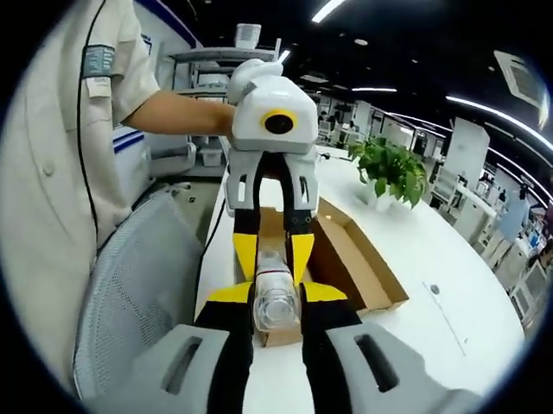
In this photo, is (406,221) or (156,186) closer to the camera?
(406,221)

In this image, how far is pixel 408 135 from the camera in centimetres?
474.3

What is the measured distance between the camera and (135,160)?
1.491 m

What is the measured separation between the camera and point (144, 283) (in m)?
0.227

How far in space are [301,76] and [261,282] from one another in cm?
663.2

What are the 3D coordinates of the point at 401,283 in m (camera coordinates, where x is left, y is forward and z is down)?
(-0.322, 0.360, 0.206)

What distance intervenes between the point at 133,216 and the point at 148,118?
0.162 metres

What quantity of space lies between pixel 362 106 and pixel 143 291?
23.274 ft

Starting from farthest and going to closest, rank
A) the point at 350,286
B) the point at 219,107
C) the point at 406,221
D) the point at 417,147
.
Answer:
1. the point at 417,147
2. the point at 406,221
3. the point at 350,286
4. the point at 219,107

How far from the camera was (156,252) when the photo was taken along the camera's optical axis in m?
0.272

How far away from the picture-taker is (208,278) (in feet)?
1.098

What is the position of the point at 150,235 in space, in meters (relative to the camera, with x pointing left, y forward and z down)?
(0.225, 0.264, 0.055)

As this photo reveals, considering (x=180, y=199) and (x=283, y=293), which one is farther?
(x=180, y=199)

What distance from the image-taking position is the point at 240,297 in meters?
0.088

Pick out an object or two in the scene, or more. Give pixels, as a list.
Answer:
- open box [359,259]

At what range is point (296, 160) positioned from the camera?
0.567ft

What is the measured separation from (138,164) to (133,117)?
74.93 inches

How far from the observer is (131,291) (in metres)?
0.194
